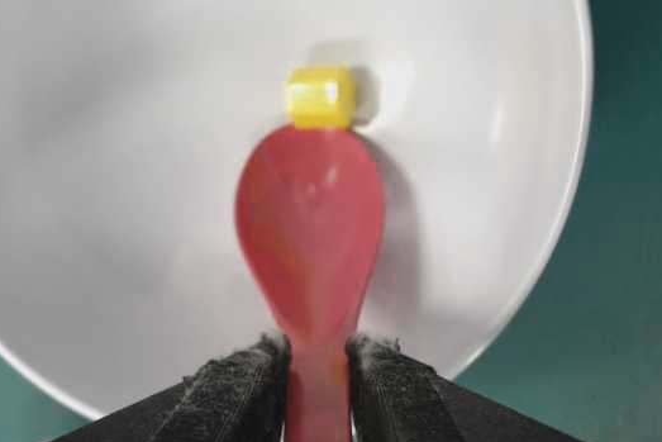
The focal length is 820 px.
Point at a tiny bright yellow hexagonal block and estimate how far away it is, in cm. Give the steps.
Position in the image: (320, 95)
Edge pixels: (320, 66), (320, 129)
Size in the image = 129 - 66 = 63 px
Real size ≈ 1.6 cm
Distance from the camera = focal length · real size / size in the image = 820 · 1.6 / 63 = 20.8 cm
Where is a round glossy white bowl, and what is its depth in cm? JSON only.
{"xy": [82, 190], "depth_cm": 21.6}
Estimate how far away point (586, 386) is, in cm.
23.3
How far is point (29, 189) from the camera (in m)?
0.207
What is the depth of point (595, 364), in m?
0.231
